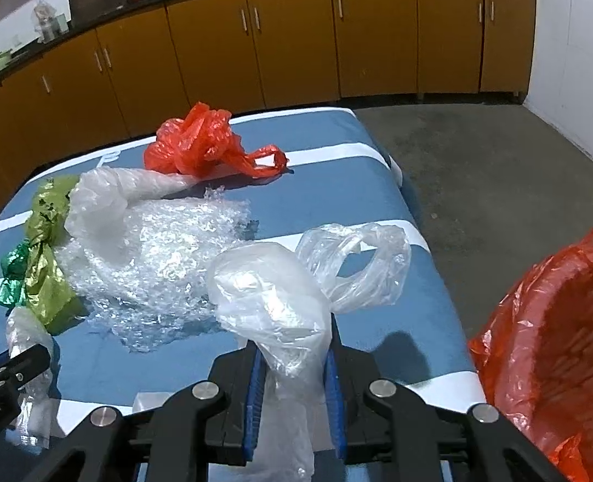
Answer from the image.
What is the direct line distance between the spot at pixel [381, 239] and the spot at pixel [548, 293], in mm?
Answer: About 144 mm.
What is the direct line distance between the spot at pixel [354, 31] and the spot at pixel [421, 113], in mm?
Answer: About 511 mm.
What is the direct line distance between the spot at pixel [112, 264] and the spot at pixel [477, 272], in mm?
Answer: About 833 mm.
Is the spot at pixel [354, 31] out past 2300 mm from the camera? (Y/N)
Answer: N
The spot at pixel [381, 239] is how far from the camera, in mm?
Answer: About 131 mm.
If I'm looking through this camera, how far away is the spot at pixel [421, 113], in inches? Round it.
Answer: Estimated at 59 in.
